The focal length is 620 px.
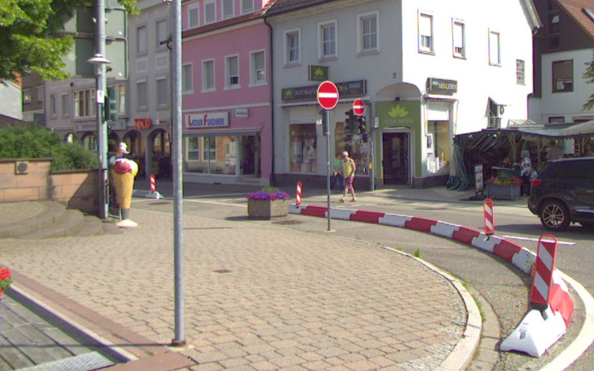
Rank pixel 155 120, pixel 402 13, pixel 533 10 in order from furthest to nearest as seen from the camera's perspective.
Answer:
pixel 155 120, pixel 533 10, pixel 402 13

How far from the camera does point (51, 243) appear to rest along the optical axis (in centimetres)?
944

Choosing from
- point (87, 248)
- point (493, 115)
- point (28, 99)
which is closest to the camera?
point (87, 248)

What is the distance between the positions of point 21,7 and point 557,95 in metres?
28.3

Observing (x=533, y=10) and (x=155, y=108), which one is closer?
(x=533, y=10)

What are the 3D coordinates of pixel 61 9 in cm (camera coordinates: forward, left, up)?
(1535, 589, 424)

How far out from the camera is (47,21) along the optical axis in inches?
607

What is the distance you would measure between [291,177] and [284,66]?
4.86 m

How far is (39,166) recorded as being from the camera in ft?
49.2

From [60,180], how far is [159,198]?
8496mm

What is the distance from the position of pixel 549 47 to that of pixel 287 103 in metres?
16.2

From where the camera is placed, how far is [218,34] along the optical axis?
31740 millimetres

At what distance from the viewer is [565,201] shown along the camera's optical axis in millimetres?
13558

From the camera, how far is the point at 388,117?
79.8 feet

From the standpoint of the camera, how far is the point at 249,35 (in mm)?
29826

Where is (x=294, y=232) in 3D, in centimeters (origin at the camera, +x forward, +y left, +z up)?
(1287, 6, -91)

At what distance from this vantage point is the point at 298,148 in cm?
2838

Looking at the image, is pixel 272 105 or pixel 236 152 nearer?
pixel 272 105

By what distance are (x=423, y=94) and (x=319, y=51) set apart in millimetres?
4945

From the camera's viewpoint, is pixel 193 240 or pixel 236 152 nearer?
pixel 193 240

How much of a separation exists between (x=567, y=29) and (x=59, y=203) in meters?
28.8

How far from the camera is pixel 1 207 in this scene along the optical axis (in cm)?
1344

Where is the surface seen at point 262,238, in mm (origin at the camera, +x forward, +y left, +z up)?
(11426, 635, -906)
